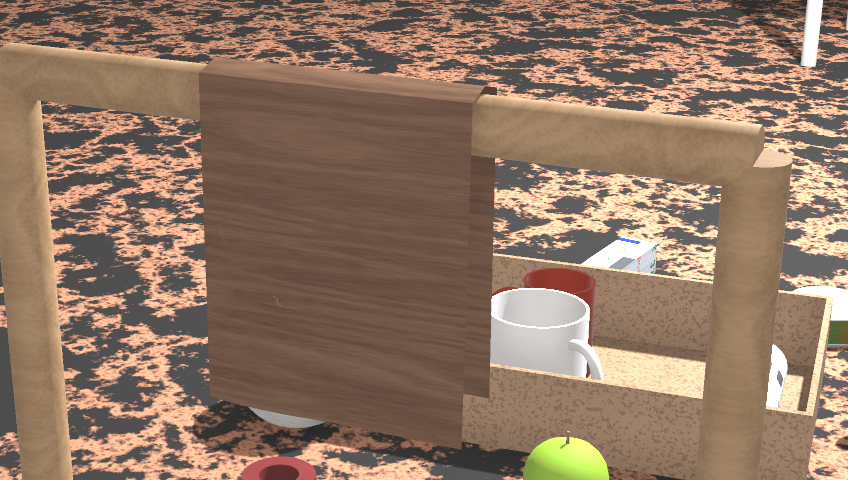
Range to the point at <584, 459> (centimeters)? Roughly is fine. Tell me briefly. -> Roughly 105 centimeters.
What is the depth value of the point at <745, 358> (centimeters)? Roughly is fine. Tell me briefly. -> 59 centimeters.
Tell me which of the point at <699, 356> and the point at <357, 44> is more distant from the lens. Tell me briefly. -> The point at <357, 44>, I'd say.
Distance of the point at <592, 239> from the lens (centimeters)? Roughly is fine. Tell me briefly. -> Maybe 168 centimeters.
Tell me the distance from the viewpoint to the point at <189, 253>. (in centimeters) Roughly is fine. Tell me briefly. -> That's 162 centimeters.
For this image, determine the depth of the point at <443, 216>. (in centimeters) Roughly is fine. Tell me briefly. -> I'd estimate 61 centimeters.
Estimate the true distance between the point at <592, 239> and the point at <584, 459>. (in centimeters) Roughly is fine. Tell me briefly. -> It's about 65 centimeters.
